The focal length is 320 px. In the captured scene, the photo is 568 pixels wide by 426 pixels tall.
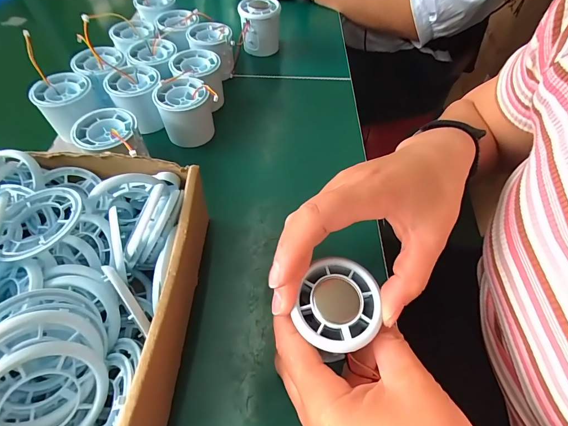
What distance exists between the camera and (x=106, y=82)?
32.1 centimetres

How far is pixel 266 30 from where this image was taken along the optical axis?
423 mm

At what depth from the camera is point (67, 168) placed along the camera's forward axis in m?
0.251

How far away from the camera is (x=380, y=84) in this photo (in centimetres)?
70.2

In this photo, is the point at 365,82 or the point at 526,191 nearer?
the point at 526,191

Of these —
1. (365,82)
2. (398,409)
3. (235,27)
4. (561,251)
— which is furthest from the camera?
(365,82)

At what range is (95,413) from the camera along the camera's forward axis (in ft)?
0.567

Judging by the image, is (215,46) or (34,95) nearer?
(34,95)

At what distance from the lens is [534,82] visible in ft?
0.789

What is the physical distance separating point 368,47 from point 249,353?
2.278 feet

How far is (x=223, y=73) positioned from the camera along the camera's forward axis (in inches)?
16.32

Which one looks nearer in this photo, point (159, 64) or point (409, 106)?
point (159, 64)

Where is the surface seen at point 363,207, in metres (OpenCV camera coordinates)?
(0.045, -0.004, 0.181)

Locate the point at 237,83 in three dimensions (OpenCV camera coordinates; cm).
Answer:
(-6.1, -17.2, 41.7)

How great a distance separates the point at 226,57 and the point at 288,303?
328 mm

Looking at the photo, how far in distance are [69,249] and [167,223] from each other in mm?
72

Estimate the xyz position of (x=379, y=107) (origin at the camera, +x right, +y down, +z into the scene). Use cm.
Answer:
(22.1, -24.4, 73.0)

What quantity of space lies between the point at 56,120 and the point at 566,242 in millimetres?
435

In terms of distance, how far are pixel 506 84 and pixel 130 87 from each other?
36.8cm

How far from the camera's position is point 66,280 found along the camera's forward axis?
196 millimetres

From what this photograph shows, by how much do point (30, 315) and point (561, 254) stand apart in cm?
29.3

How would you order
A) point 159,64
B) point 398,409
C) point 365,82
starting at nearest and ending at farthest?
point 398,409 < point 159,64 < point 365,82

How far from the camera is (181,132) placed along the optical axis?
32.9 centimetres
